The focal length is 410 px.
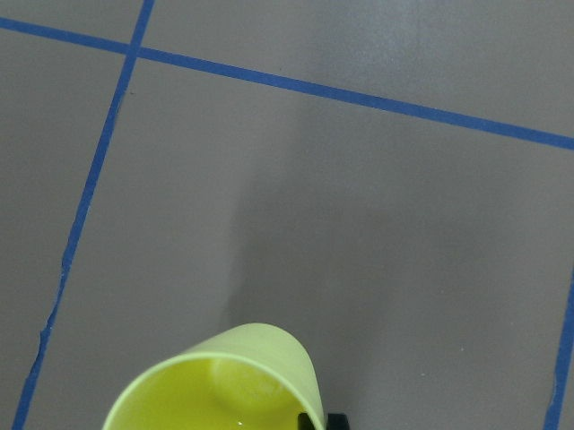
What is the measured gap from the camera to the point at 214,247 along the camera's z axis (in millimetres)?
347

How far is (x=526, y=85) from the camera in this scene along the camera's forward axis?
0.340m

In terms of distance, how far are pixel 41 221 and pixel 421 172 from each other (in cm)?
32.9

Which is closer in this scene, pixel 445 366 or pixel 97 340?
pixel 445 366

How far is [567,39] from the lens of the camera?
0.341m

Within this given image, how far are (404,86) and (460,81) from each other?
0.046m

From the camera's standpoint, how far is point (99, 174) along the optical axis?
0.362 m

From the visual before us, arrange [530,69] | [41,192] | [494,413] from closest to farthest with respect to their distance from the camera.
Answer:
[494,413] < [530,69] < [41,192]

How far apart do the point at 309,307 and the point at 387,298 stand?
0.063m

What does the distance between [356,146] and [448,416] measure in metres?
0.226

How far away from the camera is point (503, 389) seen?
319mm

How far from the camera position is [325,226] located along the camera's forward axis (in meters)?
0.341

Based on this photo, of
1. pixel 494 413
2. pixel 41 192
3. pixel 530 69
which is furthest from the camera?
pixel 41 192

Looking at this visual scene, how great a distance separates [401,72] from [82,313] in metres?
0.339

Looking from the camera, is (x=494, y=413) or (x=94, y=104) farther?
(x=94, y=104)

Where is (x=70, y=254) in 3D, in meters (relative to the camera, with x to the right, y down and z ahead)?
(-0.187, 0.036, 0.356)

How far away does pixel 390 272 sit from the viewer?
1.097 feet

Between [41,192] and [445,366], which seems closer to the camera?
[445,366]

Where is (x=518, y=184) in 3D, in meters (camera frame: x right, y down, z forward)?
(0.187, -0.024, 0.333)

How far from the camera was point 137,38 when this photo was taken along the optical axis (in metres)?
0.372

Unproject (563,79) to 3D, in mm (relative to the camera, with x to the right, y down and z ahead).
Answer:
(227, -110, 338)

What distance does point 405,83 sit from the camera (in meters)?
0.349
